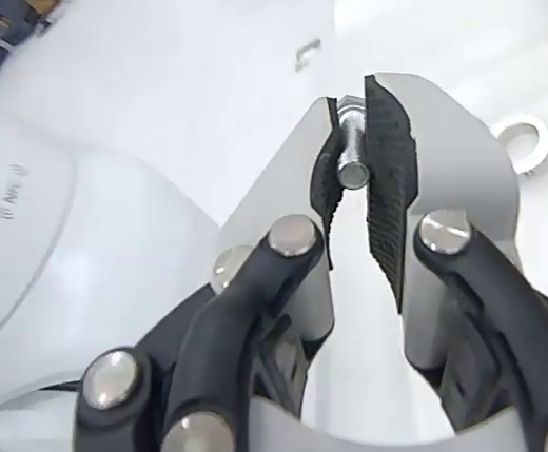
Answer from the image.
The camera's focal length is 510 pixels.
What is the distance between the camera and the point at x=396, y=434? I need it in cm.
Depth: 34 centimetres.
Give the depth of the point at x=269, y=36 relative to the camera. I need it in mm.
Roughly 2134 millimetres from the viewpoint.
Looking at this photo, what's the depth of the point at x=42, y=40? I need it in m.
Depth: 4.02 metres.
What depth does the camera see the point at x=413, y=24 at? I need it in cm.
Close to 49 centimetres.
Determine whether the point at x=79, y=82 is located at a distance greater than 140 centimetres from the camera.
Yep.
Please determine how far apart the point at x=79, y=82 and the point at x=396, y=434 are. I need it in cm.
336 centimetres or so.
